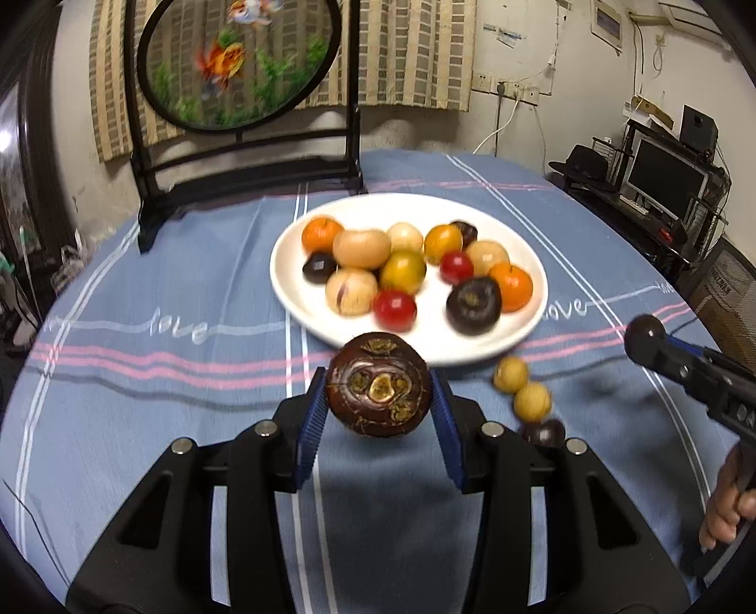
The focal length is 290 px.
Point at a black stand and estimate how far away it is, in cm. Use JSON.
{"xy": [158, 205], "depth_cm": 35.5}
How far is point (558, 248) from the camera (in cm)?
32.2
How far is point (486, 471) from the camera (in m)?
0.065
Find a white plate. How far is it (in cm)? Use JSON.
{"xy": [437, 342], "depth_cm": 21.6}
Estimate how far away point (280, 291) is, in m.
0.210
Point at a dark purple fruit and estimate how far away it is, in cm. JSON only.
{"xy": [376, 378], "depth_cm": 10.5}
